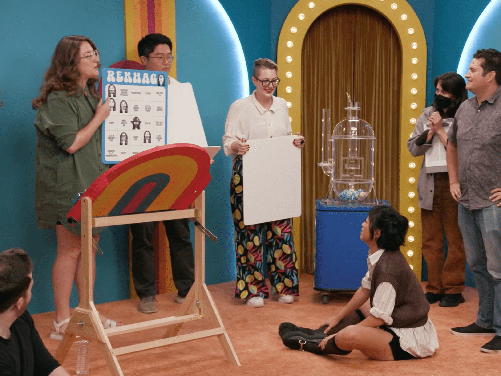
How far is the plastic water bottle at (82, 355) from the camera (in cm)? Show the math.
Opposite edges: (81, 340), (83, 374)
True size ≈ 15.4 cm
Apparent size = √((83 - 81)² + (374 - 340)²) = 34 px
Focal length ≈ 640 px
Depth = focal length × true size / apparent size = 640 × 15.4 / 34 = 289.9 cm
